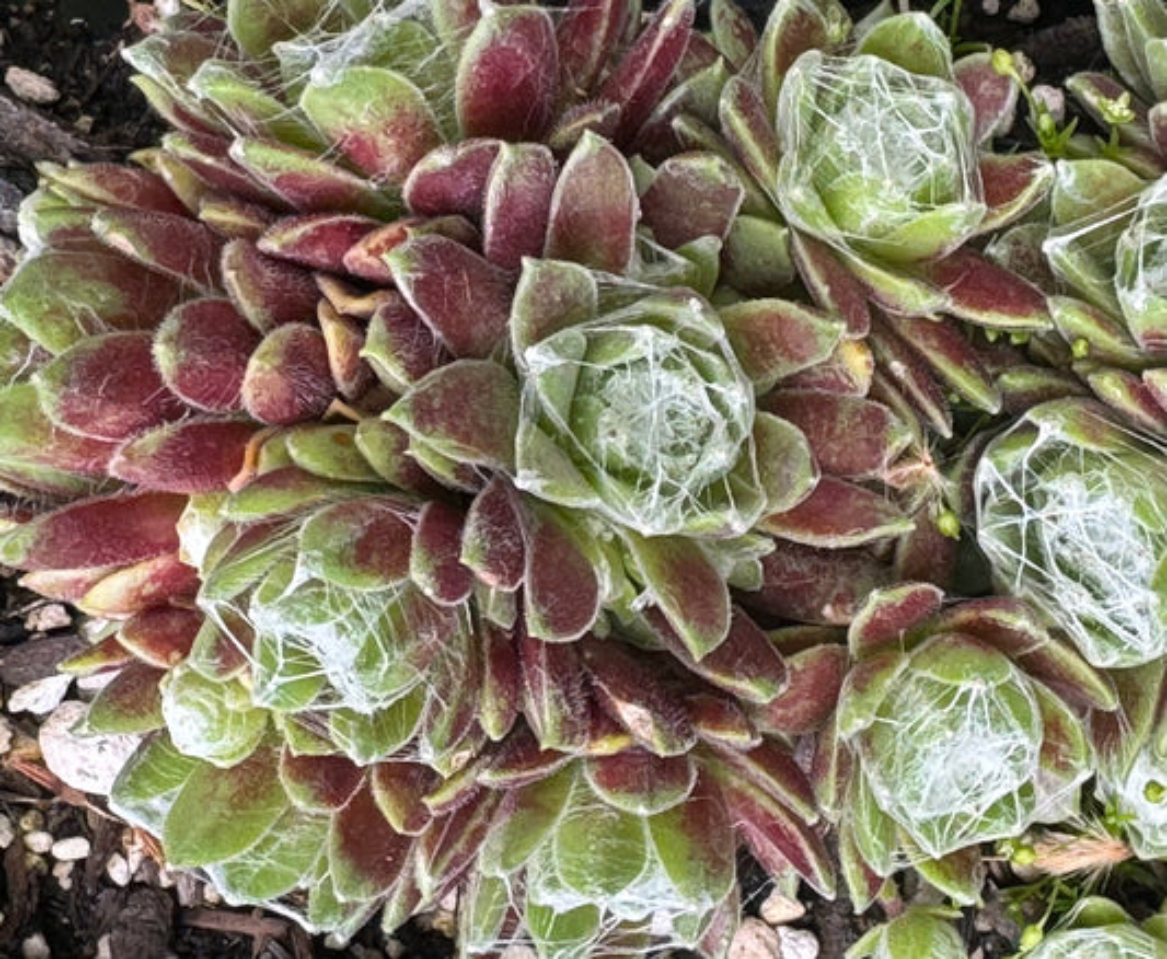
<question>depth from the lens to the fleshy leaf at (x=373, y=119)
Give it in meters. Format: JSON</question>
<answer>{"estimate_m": 0.27}</answer>
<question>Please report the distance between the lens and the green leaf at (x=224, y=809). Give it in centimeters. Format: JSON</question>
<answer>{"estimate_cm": 29}</answer>
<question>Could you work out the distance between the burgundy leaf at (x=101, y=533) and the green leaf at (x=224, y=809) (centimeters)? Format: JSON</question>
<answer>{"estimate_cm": 4}</answer>
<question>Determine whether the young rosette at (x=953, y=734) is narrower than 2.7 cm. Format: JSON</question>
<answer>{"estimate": false}</answer>
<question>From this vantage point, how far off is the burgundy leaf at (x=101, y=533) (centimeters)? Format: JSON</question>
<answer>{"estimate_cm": 28}</answer>
